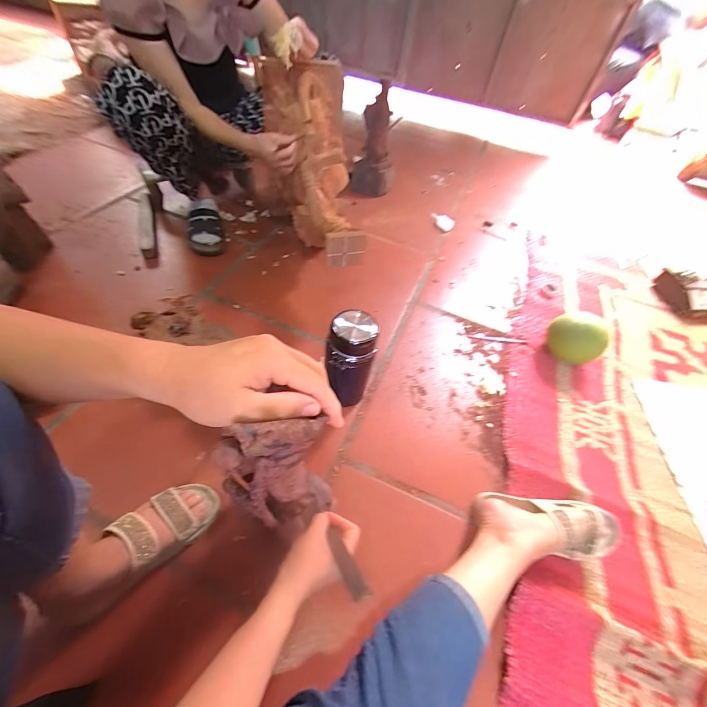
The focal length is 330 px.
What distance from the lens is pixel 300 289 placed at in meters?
0.891

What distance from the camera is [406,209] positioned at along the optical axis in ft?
3.939

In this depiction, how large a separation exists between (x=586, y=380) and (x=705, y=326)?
507 mm

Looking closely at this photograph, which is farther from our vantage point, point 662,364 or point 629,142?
point 629,142

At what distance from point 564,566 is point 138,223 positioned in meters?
1.330

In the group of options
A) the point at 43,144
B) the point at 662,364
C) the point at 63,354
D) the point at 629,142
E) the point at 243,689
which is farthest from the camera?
the point at 629,142

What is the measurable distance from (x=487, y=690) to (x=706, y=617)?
1.312 feet

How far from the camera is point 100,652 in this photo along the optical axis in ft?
1.375

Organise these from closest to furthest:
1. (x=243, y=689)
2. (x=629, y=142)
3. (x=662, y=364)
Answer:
(x=243, y=689) < (x=662, y=364) < (x=629, y=142)

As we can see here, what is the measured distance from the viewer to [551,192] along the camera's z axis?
1.561 meters

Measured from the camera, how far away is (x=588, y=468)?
682 millimetres

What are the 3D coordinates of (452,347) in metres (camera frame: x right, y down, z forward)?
(0.258, -0.014, 0.851)

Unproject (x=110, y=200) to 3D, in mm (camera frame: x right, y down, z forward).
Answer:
(-791, -498, 1070)

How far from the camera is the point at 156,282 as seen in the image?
88.8cm

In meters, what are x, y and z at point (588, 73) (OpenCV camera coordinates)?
(1.100, -1.309, 1.537)

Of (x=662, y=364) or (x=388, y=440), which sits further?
(x=662, y=364)

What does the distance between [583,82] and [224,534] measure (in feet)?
7.550

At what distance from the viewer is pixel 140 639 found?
0.438m

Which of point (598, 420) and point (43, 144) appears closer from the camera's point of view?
point (598, 420)

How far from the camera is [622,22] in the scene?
54.64 inches

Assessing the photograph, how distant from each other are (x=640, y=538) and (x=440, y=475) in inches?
14.72

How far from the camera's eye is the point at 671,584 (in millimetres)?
565

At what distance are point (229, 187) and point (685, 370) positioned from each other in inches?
60.30
